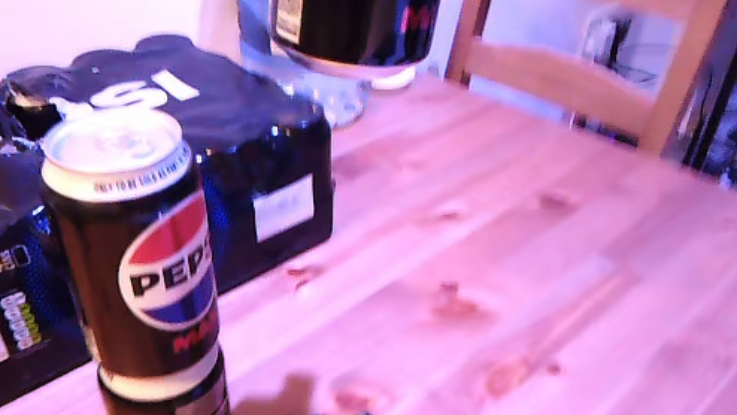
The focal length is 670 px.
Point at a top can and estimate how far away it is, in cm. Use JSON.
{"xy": [109, 154], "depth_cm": 26.5}
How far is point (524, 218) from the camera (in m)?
0.64
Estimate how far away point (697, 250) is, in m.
0.60
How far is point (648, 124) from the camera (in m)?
0.80
